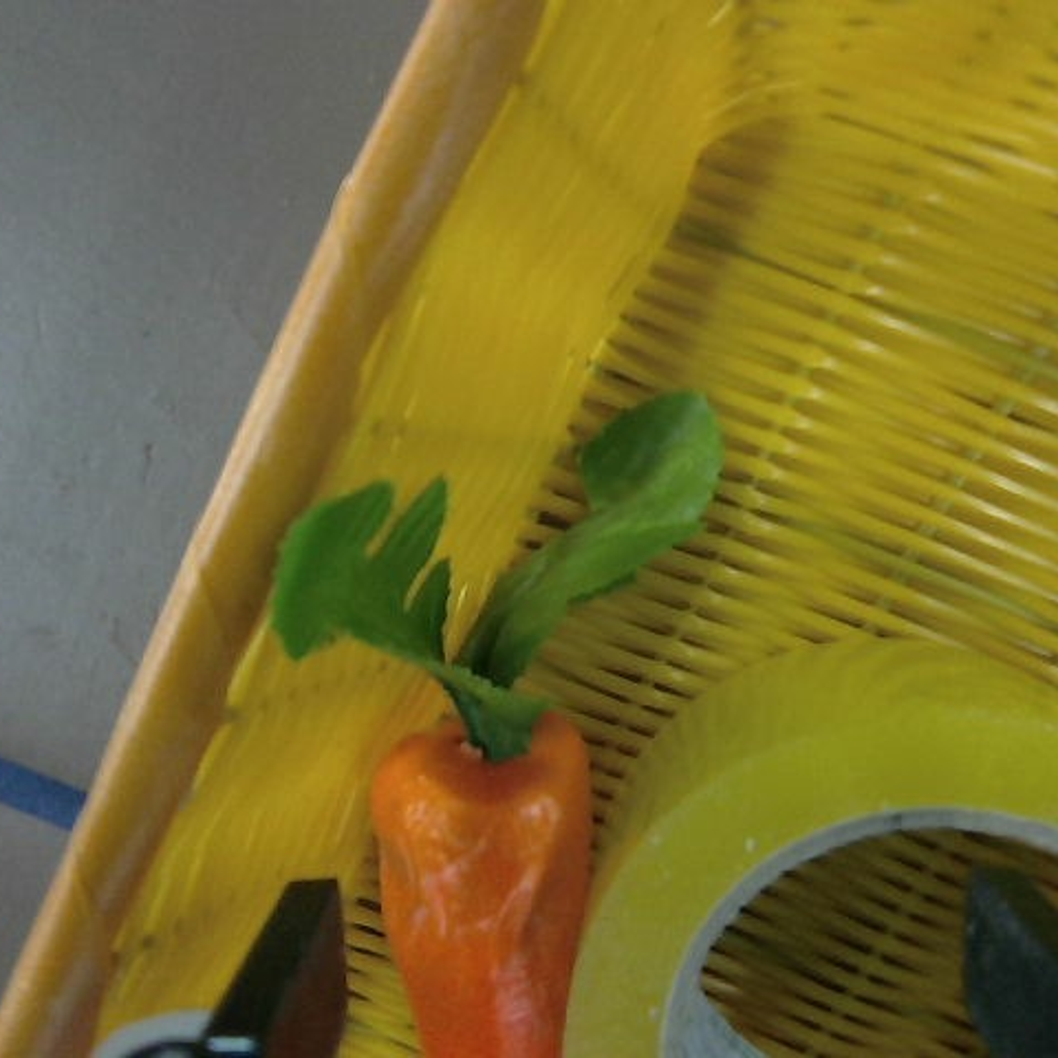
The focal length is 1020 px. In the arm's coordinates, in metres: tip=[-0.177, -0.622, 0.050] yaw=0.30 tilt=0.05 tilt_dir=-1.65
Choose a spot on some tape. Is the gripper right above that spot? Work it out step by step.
Tape: pixel (827, 748)
Going straight down, the gripper lands at: (648, 905)
Offset right in the image ≈ 0.025 m
Offset up in the image ≈ 0.029 m
Image right, in the arm's axes = (cos(yaw), sin(yaw)) = (cos(0.30), sin(0.30)) = (0.955, 0.296)
Image up, in the arm's axes = (-sin(yaw), cos(yaw)) = (-0.296, 0.955)
Move = offset right · image right + offset up · image up = 0.025 · (0.955, 0.296) + 0.029 · (-0.296, 0.955) = (0.015, 0.035) m
New position = tip + move = (-0.177, -0.622) + (0.015, 0.035) = (-0.162, -0.587) m
Distance to move = √(0.015² + 0.035²) = 0.038 m
Lined up (within 0.02 m)? 0.038 ≥ 0.02, so no
